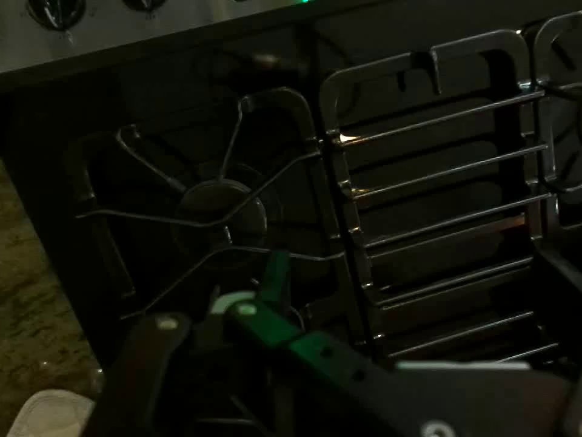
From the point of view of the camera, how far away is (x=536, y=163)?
44.3 cm

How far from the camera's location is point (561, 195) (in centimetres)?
46.7

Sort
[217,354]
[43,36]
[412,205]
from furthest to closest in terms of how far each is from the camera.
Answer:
[412,205], [43,36], [217,354]

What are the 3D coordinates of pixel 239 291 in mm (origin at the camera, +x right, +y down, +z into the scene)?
(-52, 74, 454)

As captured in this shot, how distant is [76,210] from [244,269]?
163mm

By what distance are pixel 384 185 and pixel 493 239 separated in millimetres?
142

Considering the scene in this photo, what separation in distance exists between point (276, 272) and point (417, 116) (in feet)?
1.10

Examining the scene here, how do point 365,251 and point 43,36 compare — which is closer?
point 43,36

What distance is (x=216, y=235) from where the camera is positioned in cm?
41.7

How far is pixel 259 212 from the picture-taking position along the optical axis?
1.432 ft

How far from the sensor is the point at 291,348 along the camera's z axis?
92 millimetres

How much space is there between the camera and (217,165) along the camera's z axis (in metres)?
0.42

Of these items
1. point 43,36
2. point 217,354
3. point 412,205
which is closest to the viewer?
point 217,354

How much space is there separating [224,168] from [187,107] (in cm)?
6.2

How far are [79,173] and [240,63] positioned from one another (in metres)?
0.17

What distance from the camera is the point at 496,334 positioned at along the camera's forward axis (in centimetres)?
49.8

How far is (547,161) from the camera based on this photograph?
44.0 centimetres

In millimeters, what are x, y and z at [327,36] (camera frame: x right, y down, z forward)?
(33, -163, 397)

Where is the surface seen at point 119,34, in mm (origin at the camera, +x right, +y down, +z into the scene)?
(-145, -156, 391)

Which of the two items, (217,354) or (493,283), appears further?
(493,283)

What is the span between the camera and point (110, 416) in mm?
82

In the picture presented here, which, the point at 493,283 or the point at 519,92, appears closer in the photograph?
the point at 519,92

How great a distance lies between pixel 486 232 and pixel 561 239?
0.290ft
